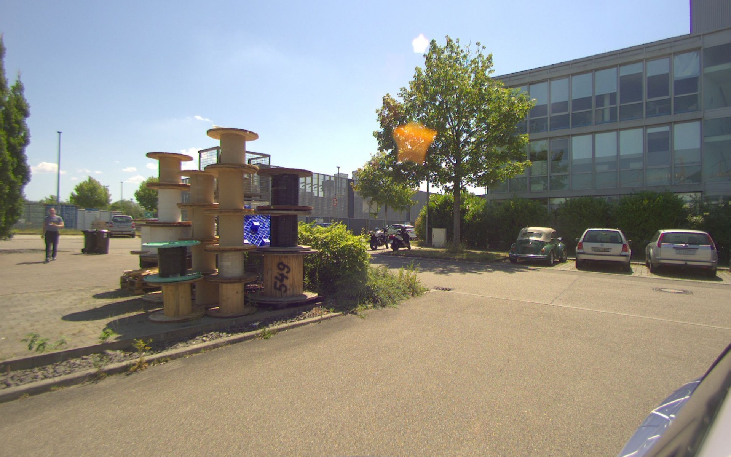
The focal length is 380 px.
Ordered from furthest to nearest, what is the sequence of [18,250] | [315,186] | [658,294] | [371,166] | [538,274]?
[315,186] → [371,166] → [18,250] → [538,274] → [658,294]

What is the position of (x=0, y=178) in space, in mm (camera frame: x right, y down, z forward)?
(-13579, -1669, 14237)

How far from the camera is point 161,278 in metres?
5.46

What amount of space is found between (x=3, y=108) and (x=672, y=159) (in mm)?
31073

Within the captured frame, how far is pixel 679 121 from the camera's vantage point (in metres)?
20.0

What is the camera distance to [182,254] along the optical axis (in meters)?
5.75

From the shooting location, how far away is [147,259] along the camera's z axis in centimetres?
673

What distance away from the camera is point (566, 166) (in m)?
23.0

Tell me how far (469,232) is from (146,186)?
1834 cm

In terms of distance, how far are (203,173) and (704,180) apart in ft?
78.4

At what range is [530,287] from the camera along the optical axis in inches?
367

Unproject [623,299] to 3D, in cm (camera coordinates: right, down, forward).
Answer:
(566, 156, 815)

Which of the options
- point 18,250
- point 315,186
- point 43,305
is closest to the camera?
point 43,305

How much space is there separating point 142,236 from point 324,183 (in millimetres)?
50781

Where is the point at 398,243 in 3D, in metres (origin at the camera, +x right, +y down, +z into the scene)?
(1.94, 0.97, 19.47)

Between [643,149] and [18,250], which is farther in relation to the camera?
[643,149]

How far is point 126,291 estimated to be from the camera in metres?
7.55

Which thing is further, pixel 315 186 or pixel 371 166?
pixel 315 186

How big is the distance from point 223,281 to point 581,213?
19303 mm

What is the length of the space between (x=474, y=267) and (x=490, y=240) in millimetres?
10531

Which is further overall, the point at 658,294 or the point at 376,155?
the point at 376,155

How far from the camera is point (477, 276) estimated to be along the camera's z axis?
1107 cm

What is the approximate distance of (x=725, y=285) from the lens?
10244 mm
